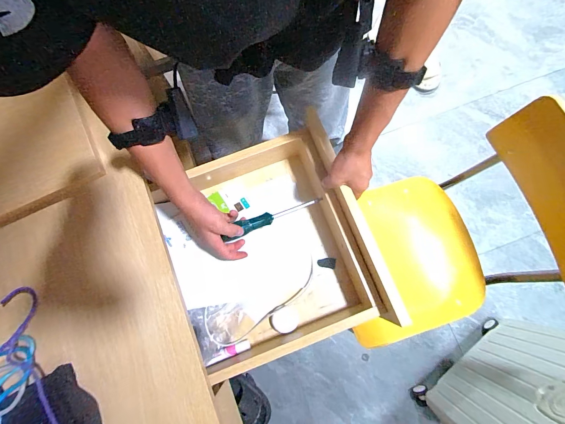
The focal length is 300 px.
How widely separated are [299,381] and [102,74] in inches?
42.74

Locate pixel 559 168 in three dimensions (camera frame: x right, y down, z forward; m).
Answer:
(0.497, -0.079, 0.539)

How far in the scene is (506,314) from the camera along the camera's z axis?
1080 mm

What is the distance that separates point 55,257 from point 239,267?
294 millimetres

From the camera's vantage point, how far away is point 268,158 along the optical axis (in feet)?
2.04

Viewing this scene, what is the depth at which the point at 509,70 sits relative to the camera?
1.31 m

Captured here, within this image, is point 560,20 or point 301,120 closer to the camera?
point 301,120

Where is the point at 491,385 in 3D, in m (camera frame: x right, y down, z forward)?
(0.573, 0.473, 0.822)

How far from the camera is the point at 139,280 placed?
449mm

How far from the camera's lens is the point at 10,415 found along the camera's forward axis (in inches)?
15.71

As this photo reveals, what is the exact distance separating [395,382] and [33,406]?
40.94 inches

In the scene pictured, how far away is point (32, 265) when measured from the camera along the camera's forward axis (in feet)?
1.49

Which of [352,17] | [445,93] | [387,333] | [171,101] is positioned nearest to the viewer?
[352,17]

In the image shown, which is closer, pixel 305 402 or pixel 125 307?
pixel 125 307

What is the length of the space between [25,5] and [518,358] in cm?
122.4

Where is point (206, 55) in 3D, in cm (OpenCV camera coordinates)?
(-8.9, -18.3, 35.0)

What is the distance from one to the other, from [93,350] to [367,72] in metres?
0.53

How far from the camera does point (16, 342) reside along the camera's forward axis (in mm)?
425

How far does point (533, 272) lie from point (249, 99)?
125.4 centimetres

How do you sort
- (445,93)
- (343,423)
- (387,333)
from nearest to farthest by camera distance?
(387,333) → (343,423) → (445,93)

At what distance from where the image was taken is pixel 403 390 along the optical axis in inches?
41.51

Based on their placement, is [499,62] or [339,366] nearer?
[339,366]

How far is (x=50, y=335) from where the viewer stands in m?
0.43
